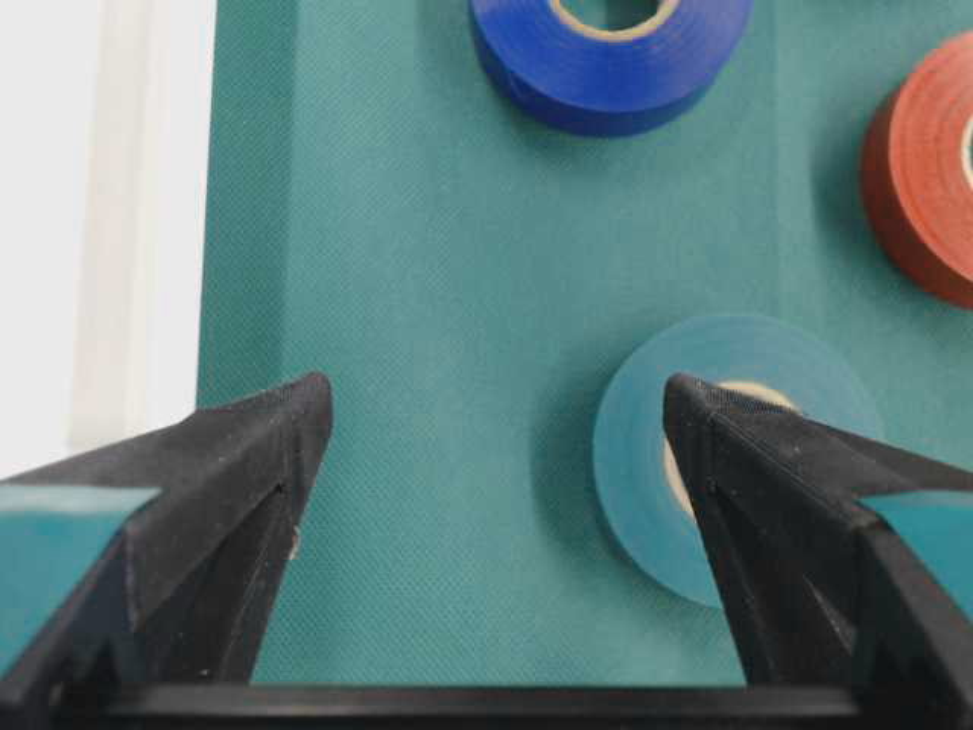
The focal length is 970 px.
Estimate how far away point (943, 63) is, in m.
0.247
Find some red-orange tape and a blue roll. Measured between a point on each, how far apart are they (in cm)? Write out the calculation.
Red-orange tape: pixel (917, 155), depth ≈ 24.3 cm
Blue roll: pixel (593, 82), depth ≈ 24.5 cm
Offset in the image plane ≈ 8.4 cm
Depth offset = 24.5 − 24.3 = 0.2 cm
Distance = √(offset in the image plane² + depth offset²) = √(8.4² + 0.2²) = 8.4 cm
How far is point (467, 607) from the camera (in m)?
0.238
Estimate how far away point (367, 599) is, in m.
0.237
